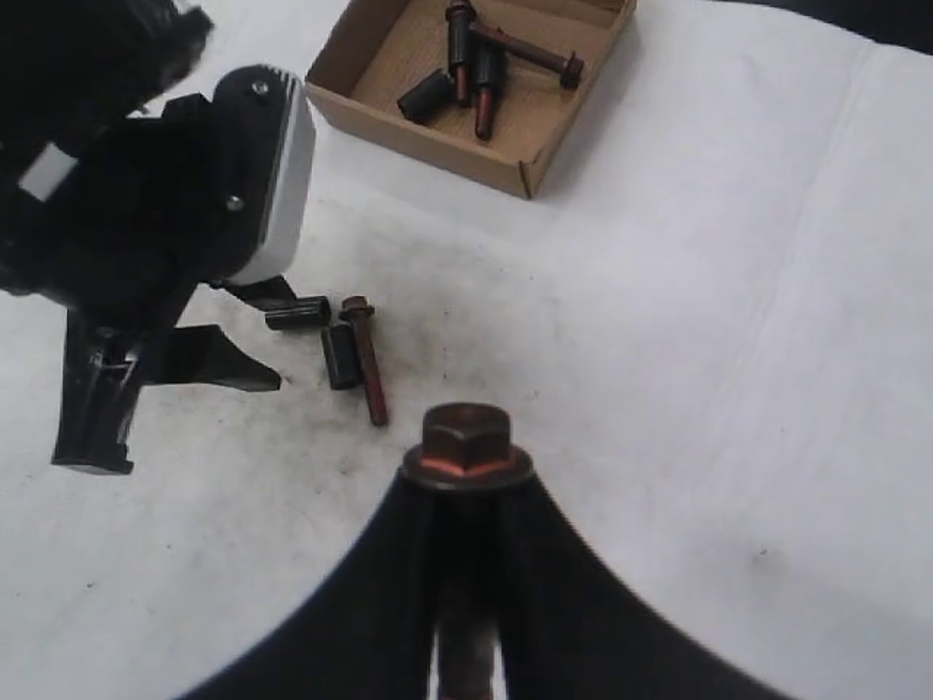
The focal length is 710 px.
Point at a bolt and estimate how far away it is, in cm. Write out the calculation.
Location: (354, 309)
Endpoints: (355, 296), (371, 420)
Size in pixels = √((371 − 355)² + (420 − 296)²) = 125 px
Actual size ≈ 7.1 cm
Depth = focal length × actual size / size in pixels = 710 × 7.1 / 125 = 40.3 cm
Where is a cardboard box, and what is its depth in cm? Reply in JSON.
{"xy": [384, 44], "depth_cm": 48.6}
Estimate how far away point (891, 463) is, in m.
0.343
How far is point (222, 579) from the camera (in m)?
0.382
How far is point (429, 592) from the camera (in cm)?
9.4
